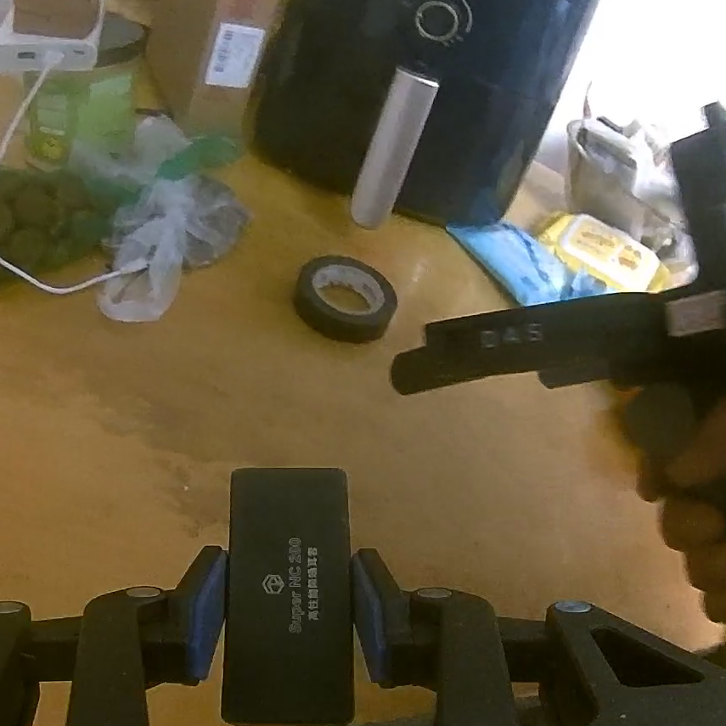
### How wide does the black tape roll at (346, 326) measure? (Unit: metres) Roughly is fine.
Roughly 0.07 m.

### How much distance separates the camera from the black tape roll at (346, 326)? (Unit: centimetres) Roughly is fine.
Roughly 42 cm.

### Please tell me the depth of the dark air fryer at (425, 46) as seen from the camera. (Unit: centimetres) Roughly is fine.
Roughly 40 cm.

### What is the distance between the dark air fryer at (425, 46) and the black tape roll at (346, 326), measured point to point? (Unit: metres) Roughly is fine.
Roughly 0.23 m.

